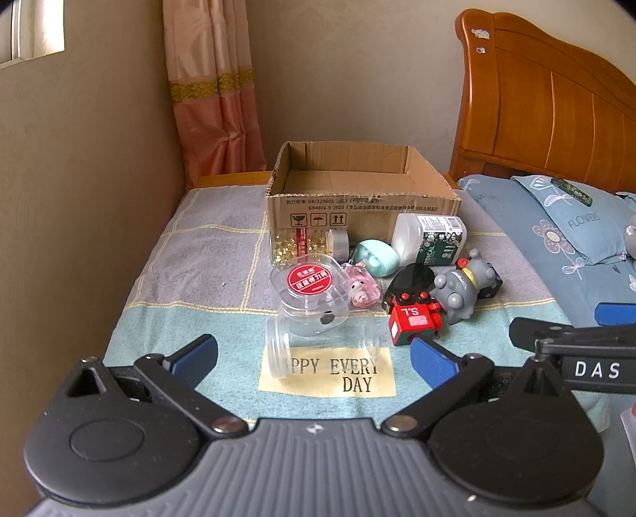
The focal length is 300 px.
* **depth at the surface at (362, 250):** 14.0 inches
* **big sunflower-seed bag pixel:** not in the image
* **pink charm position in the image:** (364, 290)
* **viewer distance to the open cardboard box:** 13.4 inches
